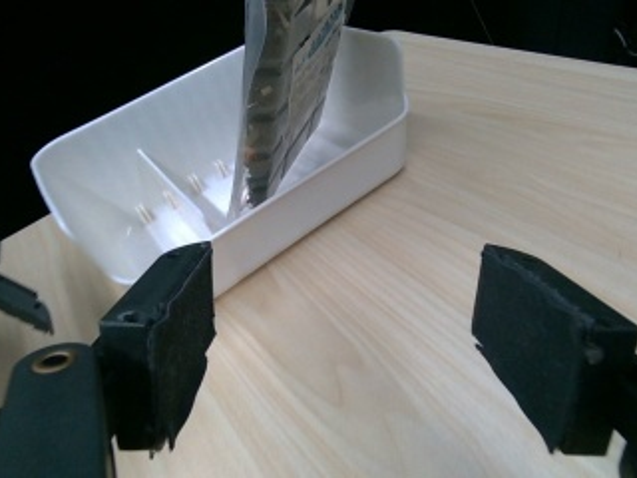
Point to a packet, then give the depth in mm. Return JSON. Answer: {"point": [287, 82], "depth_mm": 227}
Can you tell how far the point at 383,166 is from the camera? (Unit: mm) A rough figure will do. Return JSON. Answer: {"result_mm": 309}
closer to camera: the point at 592,150 or the point at 132,347? Return JSON. Answer: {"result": "point at 132,347"}
